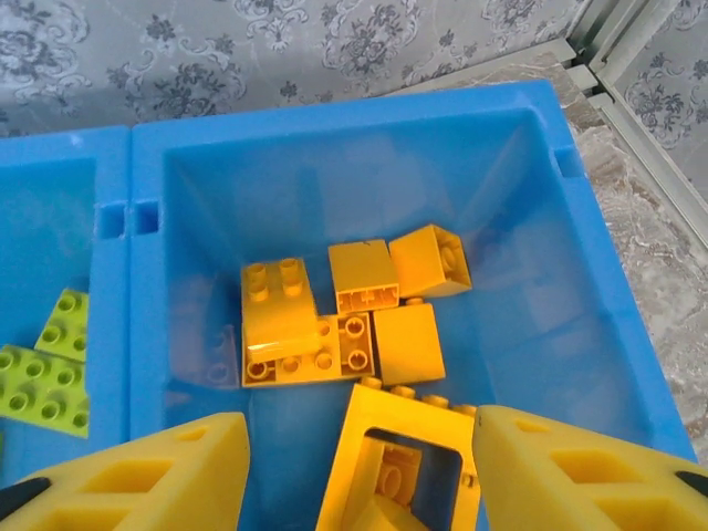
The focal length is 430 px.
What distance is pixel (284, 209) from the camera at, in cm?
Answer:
19.3 cm
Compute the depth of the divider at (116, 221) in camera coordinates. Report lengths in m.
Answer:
0.136 m
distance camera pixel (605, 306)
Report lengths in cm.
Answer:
13.2 cm
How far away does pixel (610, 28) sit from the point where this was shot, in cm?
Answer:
32.6 cm
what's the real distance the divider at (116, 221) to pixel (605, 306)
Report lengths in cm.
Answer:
15.5 cm
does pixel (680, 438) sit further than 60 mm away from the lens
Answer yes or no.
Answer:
yes
